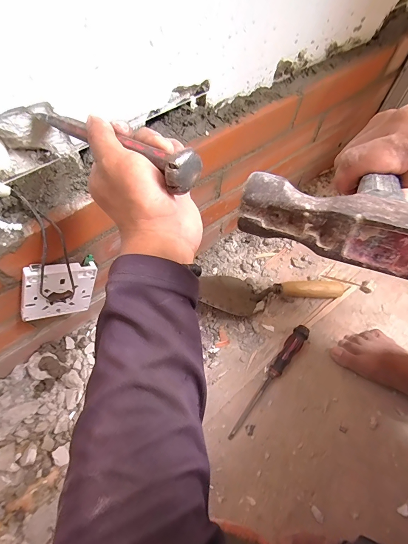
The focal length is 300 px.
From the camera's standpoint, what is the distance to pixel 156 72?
33.3 cm

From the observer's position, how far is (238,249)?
64.6 centimetres

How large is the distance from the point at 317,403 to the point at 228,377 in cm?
15.7

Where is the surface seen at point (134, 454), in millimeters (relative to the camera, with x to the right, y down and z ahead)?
(-37, 98, 160)

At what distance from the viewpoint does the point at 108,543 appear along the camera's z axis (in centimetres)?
14.5

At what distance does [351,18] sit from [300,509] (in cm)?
74.6

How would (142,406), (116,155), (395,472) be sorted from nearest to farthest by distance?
(142,406) < (116,155) < (395,472)

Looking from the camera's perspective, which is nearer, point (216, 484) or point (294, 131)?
point (216, 484)

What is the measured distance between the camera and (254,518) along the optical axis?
1.428 ft

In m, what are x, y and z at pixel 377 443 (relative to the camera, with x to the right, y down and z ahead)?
(0.282, 0.279, 0.487)

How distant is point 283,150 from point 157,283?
472mm

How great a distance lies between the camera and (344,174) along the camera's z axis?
214mm

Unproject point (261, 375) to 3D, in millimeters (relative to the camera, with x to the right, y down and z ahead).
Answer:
(103, 185, 533)

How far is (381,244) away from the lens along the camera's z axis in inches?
4.77

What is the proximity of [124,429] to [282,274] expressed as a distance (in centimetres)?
50.9

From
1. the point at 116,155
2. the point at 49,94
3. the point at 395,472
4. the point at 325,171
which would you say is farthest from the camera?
the point at 325,171

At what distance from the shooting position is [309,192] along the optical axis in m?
0.741

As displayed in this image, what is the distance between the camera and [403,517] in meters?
0.439

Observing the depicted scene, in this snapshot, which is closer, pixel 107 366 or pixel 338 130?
pixel 107 366

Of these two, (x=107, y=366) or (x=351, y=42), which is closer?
(x=107, y=366)

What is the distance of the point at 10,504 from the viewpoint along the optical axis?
0.434 metres

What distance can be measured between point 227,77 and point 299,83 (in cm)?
14.4
